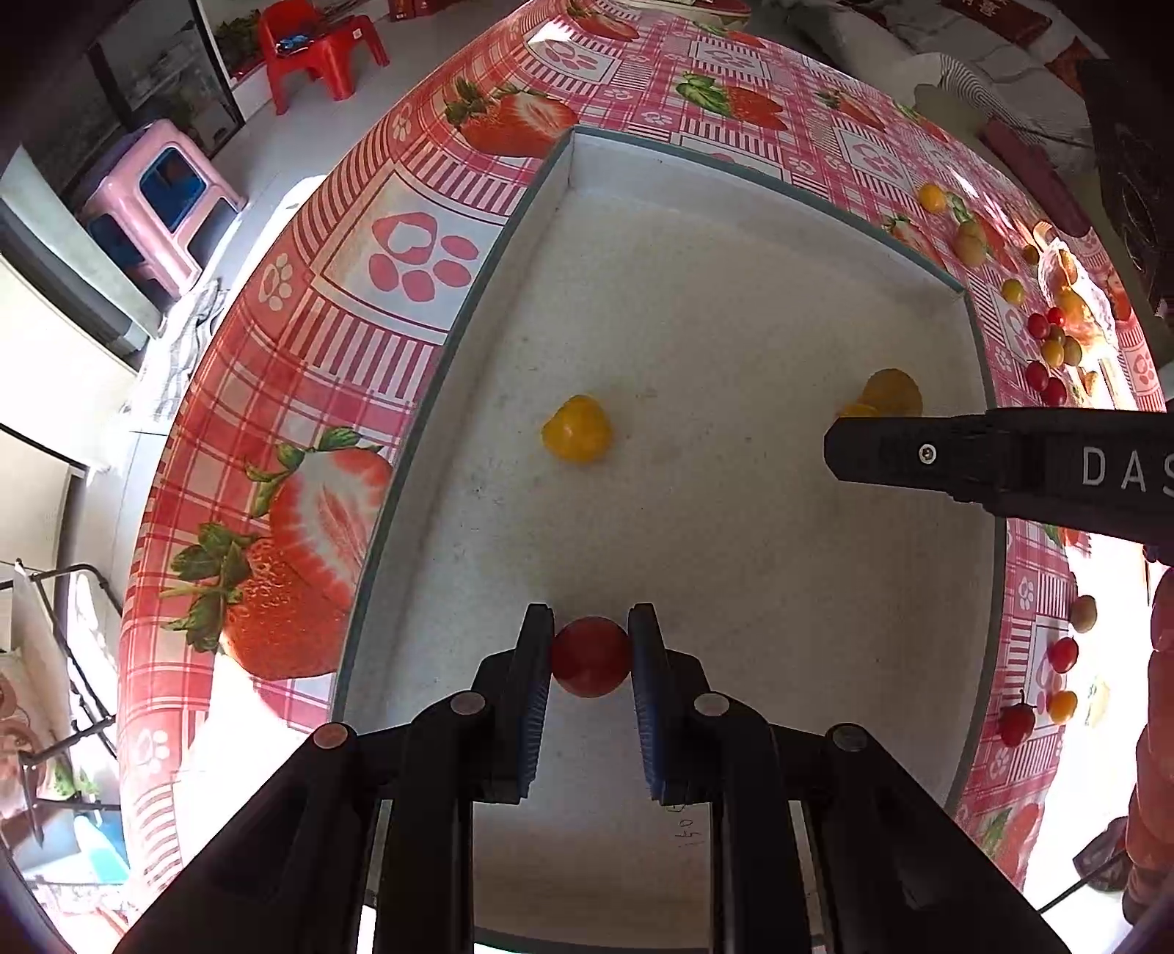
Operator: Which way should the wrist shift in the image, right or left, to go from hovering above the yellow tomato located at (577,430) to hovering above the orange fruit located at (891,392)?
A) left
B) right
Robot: B)
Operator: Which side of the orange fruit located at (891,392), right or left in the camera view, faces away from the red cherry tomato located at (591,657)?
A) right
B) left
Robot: A)
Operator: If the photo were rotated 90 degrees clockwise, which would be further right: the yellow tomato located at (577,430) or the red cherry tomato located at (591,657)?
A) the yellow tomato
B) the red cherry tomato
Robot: A)
